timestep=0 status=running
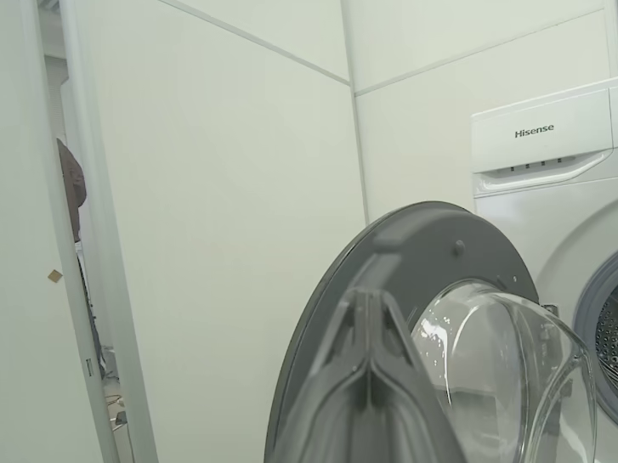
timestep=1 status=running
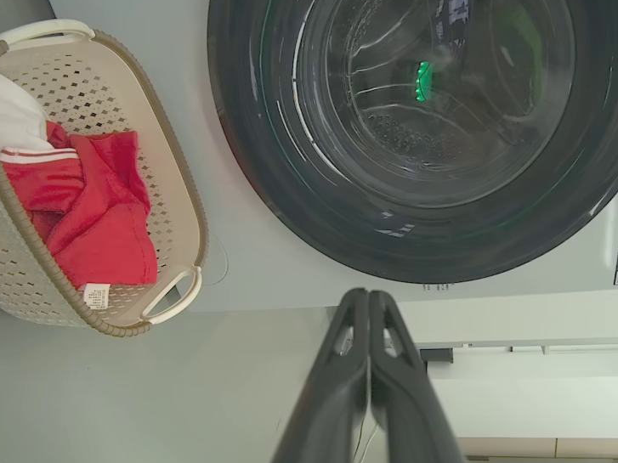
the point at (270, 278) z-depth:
61 cm
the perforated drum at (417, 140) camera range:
48 cm
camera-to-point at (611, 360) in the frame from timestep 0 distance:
50 cm
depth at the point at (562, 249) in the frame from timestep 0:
54 cm
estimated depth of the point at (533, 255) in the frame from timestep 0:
56 cm
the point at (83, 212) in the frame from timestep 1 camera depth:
43 cm
